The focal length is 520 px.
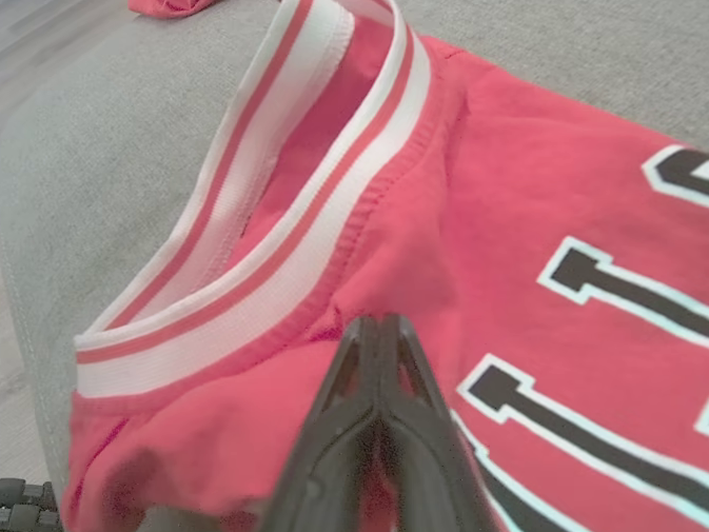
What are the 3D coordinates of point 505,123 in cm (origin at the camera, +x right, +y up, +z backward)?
(4.6, 4.4, -16.0)

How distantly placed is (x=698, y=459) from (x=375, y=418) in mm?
61

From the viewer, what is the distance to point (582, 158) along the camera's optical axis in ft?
0.446

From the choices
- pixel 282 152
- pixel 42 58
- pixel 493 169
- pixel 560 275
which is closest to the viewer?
pixel 560 275

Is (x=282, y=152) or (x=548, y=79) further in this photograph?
(x=548, y=79)

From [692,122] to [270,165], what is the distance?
0.134 metres

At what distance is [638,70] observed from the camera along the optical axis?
181mm

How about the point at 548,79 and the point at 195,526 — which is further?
the point at 548,79

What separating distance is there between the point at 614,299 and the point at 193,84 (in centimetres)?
26.4

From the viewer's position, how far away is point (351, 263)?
0.405ft

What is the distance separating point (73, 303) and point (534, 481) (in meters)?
0.221

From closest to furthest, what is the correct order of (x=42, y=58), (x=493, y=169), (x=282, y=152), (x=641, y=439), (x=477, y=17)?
1. (x=641, y=439)
2. (x=493, y=169)
3. (x=282, y=152)
4. (x=477, y=17)
5. (x=42, y=58)

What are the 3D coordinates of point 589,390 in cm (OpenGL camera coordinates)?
(4.9, -2.6, -10.5)

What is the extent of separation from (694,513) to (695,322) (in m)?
0.039

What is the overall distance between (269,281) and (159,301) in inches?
1.85

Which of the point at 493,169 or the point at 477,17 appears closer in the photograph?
the point at 493,169

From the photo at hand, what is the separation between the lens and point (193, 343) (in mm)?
130

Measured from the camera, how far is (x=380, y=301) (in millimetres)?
117

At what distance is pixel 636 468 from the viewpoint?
9.2 cm

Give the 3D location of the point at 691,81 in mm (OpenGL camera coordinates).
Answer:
(112, 62, -170)

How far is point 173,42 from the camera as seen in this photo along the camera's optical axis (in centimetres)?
34.9

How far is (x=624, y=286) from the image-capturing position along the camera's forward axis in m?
0.114

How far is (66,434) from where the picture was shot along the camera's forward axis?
19.7cm
